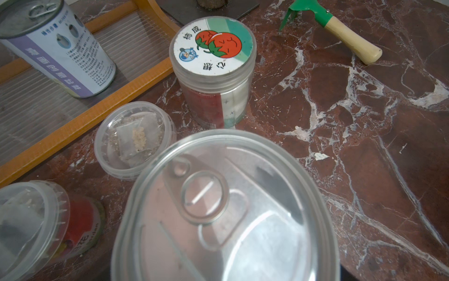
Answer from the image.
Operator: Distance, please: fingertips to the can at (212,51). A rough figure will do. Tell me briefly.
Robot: It's 0.14 metres.
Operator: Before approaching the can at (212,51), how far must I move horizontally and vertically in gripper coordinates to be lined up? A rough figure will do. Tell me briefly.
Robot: Shift 0.01 metres to the left and 0.09 metres up.
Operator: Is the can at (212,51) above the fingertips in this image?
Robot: Yes.
